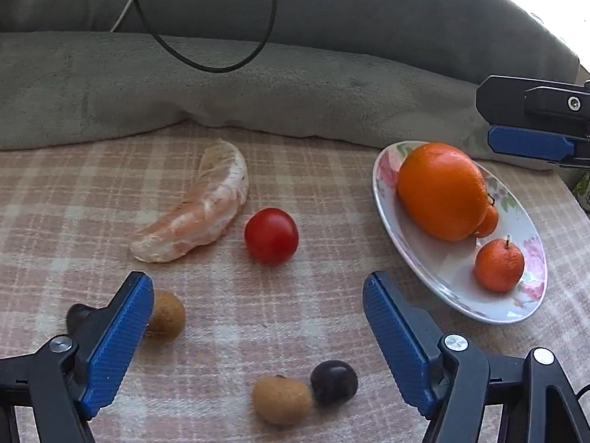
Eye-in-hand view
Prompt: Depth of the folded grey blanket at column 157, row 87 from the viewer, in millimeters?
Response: Around 236 millimeters

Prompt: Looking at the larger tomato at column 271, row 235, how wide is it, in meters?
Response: Around 0.031 meters

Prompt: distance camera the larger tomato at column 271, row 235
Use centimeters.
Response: Around 18.7 centimeters

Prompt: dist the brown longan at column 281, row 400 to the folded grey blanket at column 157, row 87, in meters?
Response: Around 0.220 meters

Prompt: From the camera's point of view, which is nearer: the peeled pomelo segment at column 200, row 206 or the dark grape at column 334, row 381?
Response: The dark grape

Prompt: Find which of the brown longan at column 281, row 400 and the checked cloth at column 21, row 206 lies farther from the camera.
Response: The checked cloth

